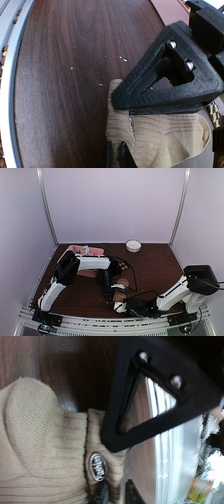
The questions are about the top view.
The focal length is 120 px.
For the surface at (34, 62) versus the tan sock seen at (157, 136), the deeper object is the tan sock seen at (157, 136).
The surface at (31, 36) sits 10 cm from the camera.
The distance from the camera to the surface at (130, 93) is 9 cm.
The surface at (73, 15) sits 14 cm from the camera.
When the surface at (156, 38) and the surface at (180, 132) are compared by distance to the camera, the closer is the surface at (156, 38).
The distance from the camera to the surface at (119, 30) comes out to 17 cm.
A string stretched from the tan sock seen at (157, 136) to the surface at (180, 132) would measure 5 cm.
